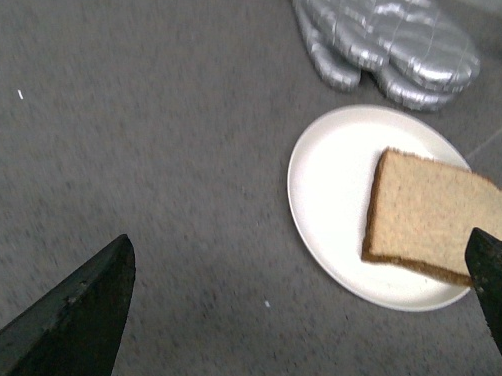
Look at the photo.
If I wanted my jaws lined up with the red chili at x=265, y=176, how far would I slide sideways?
not in the image
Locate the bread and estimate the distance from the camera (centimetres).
x=439, y=217, 33.2 centimeters
